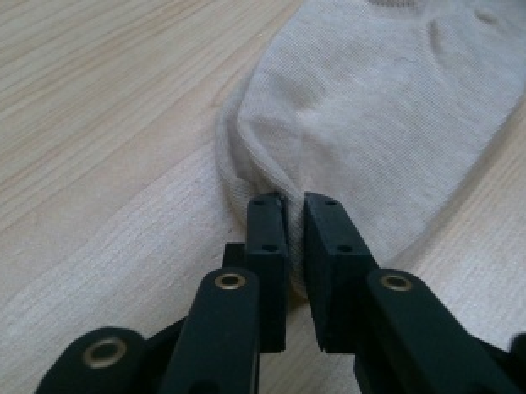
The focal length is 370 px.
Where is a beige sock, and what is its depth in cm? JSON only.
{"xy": [364, 115], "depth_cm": 13.3}
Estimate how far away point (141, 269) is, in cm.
11.9
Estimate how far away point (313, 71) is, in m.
0.140
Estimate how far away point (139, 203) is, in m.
0.128
